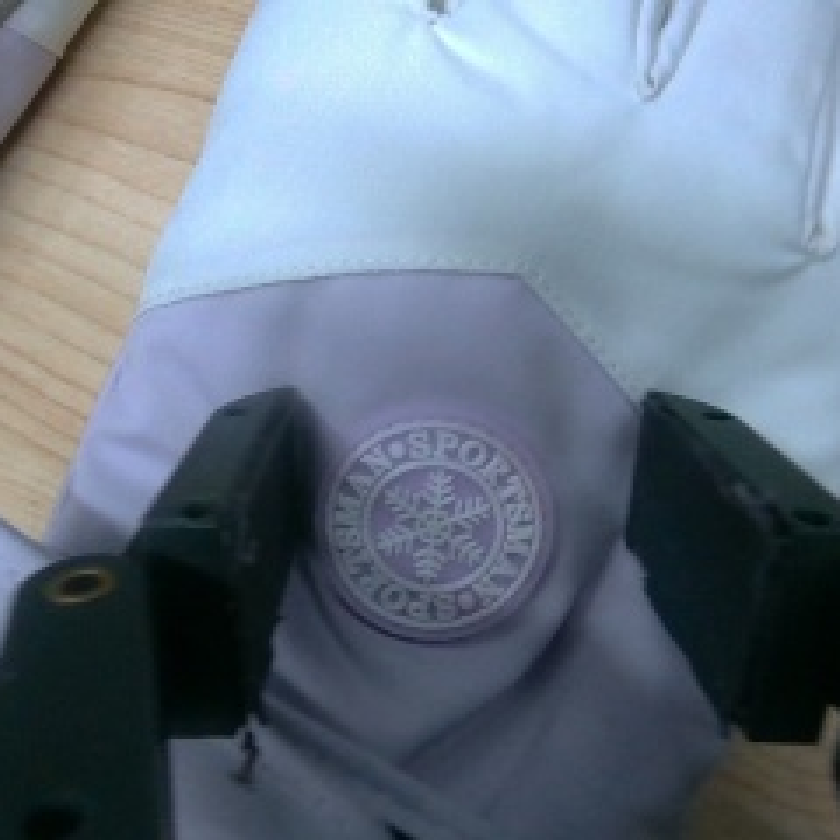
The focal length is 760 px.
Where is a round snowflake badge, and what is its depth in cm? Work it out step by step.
Position in the image: (439, 526)
Endpoints: (323, 532), (544, 532)
Apparent span = 544 − 323 = 221 px
Real span ≈ 2.7 cm
Depth = focal length × real span / apparent span = 760 × 2.7 / 221 = 9.3 cm
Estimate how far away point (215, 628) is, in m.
0.070
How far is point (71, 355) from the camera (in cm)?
14.6
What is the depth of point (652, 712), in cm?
9.1
